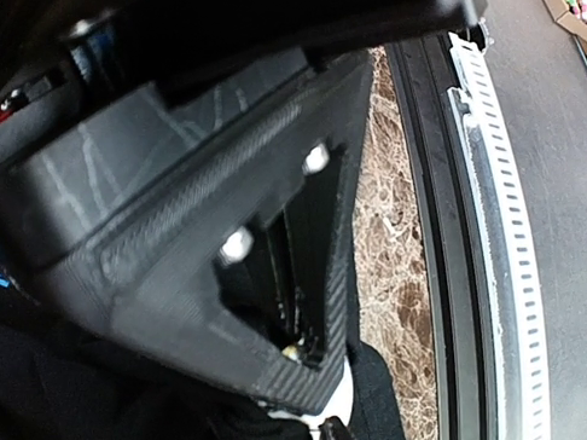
Pixel (454, 380) — depth, in centimeters? Tell me briefly.
Around 23.9 centimetres.

Guess how far pixel (358, 341) is from the lens. (in centimeters) Tell me briefly.
I'd estimate 21.3 centimetres.

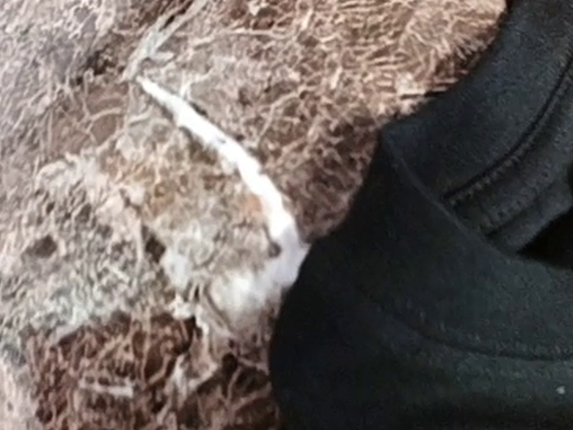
Pixel (291, 386) — depth, in centimeters? Tell me briefly.
Around 10.0 centimetres.

Guess how far pixel (445, 357) is from the lens. (in centimeters) Tell me briefly.
I'd estimate 9.7 centimetres.

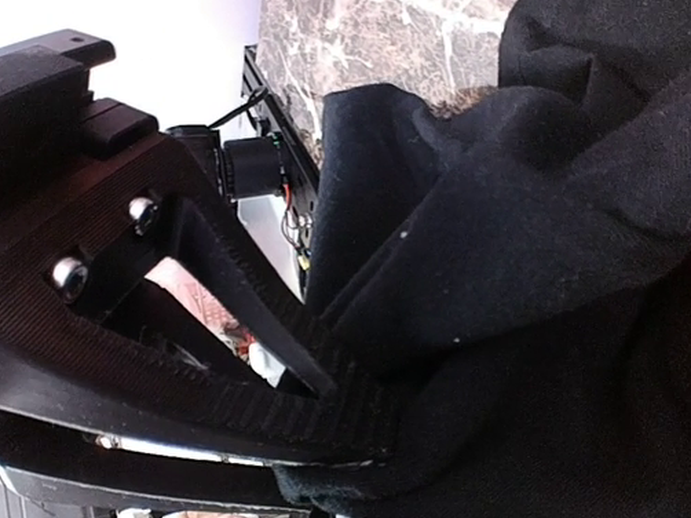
Pixel (161, 369) — depth, in centimeters? Tell me briefly.
Around 6.9 centimetres.

Guess how far pixel (132, 365) is from the lens. (in centimeters) Tell me briefly.
I'd estimate 6.6 centimetres.

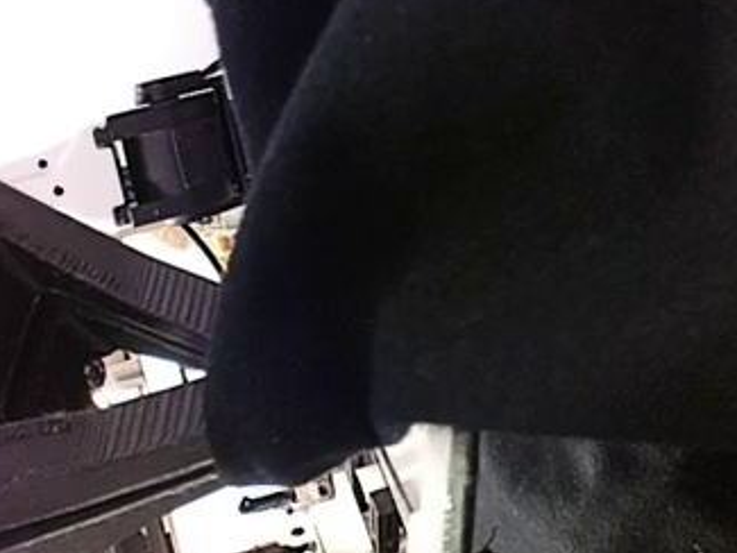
Pixel (114, 316) — depth, in centimeters? Tell me briefly.
Around 13.1 centimetres.

Guess how far pixel (667, 94) is from the lens. (in centimeters) Tell me briefly.
I'd estimate 6.4 centimetres.

